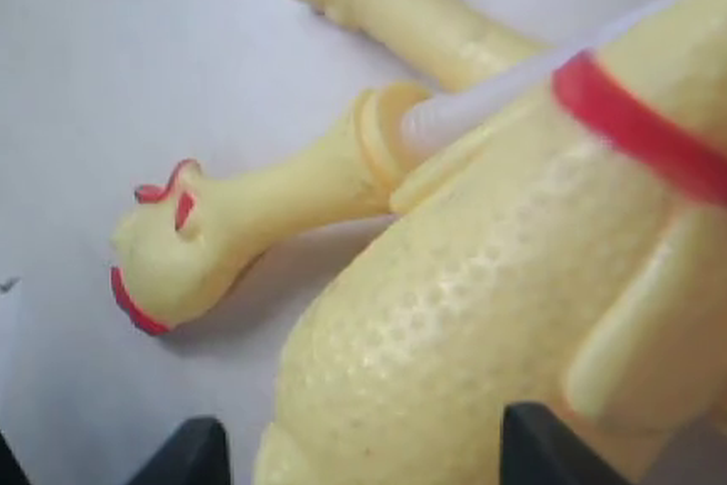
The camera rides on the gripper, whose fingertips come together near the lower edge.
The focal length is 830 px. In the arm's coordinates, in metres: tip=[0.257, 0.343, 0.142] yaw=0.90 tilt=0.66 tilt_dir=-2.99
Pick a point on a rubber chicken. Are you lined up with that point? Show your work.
Rubber chicken: pixel (581, 255)
Spot straight below the gripper: (484, 441)
Gap right in the image ≈ 0.018 m
Gap up in the image ≈ 0.036 m
Image right, in the arm's axes = (cos(yaw), sin(yaw)) = (cos(0.90), sin(0.90)) = (0.622, 0.783)
Image up, in the arm's axes = (-sin(yaw), cos(yaw)) = (-0.783, 0.622)
Move = gap right × image right + gap up × image up = 0.018 × (0.622, 0.783) + 0.036 × (-0.783, 0.622) = (-0.017, 0.036) m
Target = tip + move = (0.257, 0.343) + (-0.017, 0.036) = (0.240, 0.379) m
Distance to move = √((-0.017)² + 0.036²) = 0.040 m
Lined up (within 0.02 m)? 0.040 ≥ 0.02, so no
